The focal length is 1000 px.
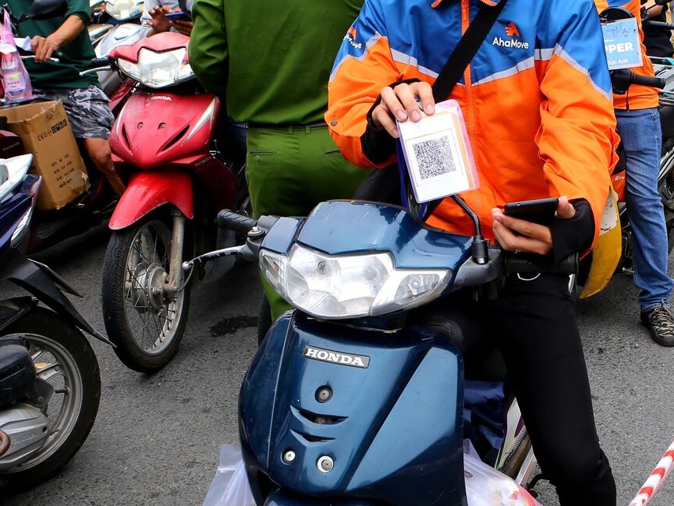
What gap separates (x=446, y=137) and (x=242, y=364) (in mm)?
2695

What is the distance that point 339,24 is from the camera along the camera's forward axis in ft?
11.6

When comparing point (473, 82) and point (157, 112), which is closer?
point (473, 82)

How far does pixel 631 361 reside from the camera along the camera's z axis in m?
4.24

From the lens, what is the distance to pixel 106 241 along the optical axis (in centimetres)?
631

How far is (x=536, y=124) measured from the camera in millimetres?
2348

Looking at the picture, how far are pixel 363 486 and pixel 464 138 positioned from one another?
0.69m

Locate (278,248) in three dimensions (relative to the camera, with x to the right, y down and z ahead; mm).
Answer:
(-113, -8, 2063)

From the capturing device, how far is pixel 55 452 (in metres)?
3.56

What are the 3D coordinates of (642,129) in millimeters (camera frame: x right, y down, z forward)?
(1393, -567, 4441)

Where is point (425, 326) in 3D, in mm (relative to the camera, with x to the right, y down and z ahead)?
(184, 151, 2046)

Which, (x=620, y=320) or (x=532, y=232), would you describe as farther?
(x=620, y=320)

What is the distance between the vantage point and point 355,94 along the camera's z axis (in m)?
2.36

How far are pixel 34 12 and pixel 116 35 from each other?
45cm

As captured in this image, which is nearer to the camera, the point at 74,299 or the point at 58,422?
the point at 58,422

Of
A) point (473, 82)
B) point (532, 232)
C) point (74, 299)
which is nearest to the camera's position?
point (532, 232)

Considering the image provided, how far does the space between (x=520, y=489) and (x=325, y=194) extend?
5.47 ft

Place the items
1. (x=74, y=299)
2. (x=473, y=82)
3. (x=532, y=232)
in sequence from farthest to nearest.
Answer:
(x=74, y=299)
(x=473, y=82)
(x=532, y=232)

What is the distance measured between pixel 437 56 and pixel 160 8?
281cm

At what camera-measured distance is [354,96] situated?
2358 mm

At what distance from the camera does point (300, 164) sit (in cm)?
357

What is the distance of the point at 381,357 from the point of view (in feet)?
6.28

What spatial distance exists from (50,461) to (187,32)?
2.14 metres
